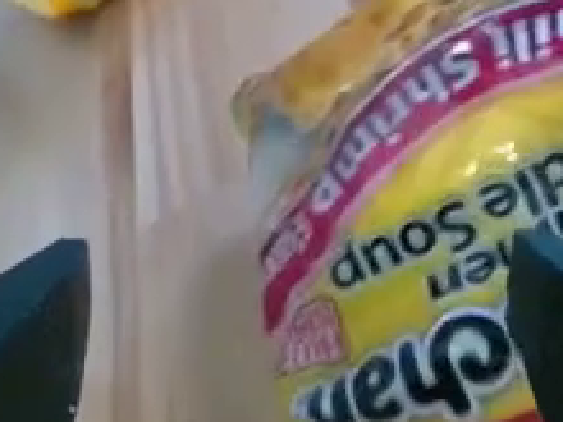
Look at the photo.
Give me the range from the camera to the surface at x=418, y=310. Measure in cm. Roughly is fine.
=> roughly 14 cm
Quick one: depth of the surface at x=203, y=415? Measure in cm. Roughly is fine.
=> roughly 20 cm
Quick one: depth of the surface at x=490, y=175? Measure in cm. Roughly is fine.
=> roughly 14 cm
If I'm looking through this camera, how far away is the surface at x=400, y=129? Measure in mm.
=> roughly 157 mm
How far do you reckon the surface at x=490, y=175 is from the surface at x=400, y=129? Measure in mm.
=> roughly 21 mm
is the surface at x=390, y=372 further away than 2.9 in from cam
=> yes
